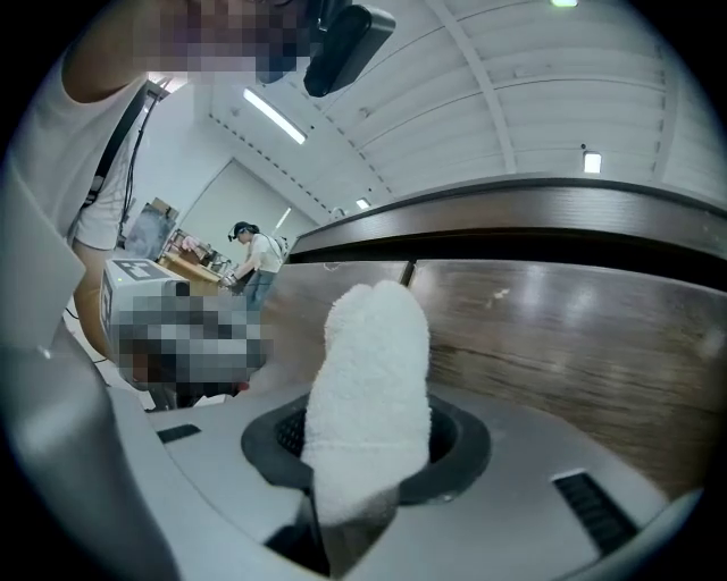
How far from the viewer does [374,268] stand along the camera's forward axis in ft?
0.591

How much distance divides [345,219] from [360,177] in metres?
3.104

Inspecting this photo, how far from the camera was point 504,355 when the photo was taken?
0.274ft

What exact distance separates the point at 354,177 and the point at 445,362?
342.2 centimetres

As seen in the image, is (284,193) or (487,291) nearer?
(487,291)

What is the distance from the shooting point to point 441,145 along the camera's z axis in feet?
5.525

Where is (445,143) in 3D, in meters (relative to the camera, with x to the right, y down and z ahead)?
(0.987, -1.829, 1.630)

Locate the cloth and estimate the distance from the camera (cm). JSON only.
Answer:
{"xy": [369, 387], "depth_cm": 6.6}

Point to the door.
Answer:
[568,330]

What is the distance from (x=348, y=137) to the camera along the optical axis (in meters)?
2.053

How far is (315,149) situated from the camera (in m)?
2.415

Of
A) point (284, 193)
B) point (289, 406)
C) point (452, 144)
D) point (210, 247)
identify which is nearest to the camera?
point (289, 406)

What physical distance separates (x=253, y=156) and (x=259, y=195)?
0.929 meters

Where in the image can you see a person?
(256, 255)

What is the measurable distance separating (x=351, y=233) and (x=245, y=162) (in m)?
4.654

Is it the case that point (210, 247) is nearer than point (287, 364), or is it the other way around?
point (287, 364)

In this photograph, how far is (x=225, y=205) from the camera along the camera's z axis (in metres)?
2.912

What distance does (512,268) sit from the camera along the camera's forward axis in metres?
0.097

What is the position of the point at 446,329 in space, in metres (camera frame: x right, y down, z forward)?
(0.058, 0.028, 0.116)

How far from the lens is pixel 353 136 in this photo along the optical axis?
2003 millimetres
